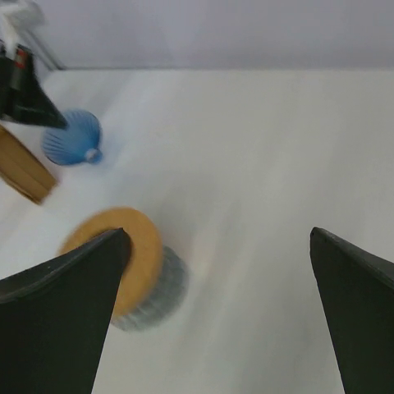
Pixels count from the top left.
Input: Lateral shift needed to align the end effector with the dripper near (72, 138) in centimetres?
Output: 23.4 cm to the left
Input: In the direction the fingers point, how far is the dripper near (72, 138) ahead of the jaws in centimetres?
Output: 31.7 cm
